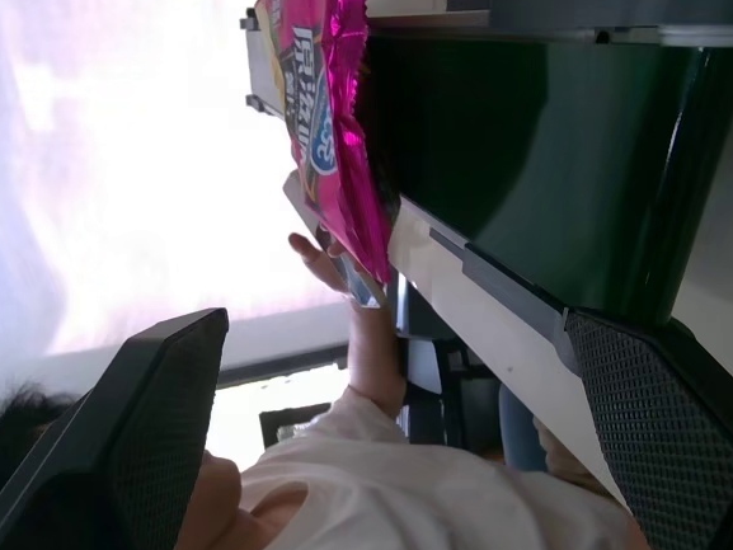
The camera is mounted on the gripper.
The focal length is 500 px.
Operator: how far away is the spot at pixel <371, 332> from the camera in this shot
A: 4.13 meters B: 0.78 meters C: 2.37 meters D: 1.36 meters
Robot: B
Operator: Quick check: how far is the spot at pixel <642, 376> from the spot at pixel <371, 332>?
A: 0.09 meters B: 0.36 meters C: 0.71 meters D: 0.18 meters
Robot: C
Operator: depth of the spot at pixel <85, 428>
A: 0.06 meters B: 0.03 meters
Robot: A
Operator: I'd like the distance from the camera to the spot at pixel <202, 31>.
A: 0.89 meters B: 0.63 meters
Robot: A
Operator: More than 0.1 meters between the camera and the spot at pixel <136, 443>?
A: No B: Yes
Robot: A
